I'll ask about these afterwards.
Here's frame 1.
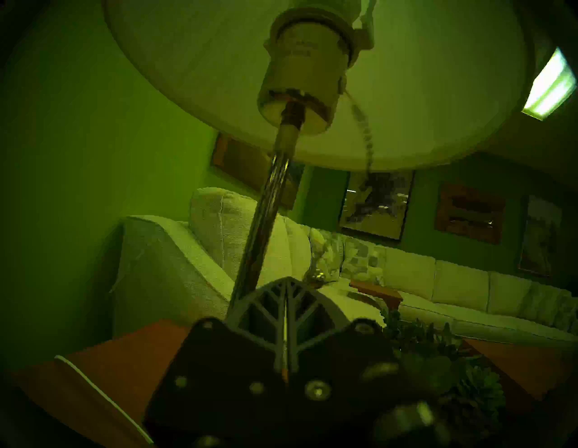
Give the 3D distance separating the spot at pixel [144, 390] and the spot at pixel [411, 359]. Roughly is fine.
37 centimetres

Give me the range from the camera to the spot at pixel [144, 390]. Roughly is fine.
25 centimetres

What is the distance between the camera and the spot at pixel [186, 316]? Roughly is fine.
48 centimetres

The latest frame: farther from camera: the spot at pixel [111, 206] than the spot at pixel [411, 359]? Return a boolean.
True

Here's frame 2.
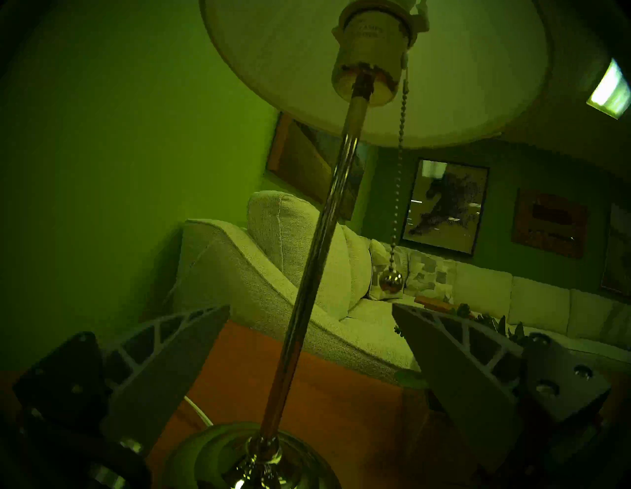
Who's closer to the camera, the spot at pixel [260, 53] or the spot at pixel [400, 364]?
The spot at pixel [260, 53]

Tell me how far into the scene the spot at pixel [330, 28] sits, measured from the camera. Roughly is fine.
16 centimetres

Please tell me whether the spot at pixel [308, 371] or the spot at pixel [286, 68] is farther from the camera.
The spot at pixel [308, 371]

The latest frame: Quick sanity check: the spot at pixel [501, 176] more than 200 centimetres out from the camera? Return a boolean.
True

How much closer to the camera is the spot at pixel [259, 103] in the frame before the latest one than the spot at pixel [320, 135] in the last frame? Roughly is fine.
115 centimetres

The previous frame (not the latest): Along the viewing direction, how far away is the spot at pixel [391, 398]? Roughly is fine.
5 centimetres

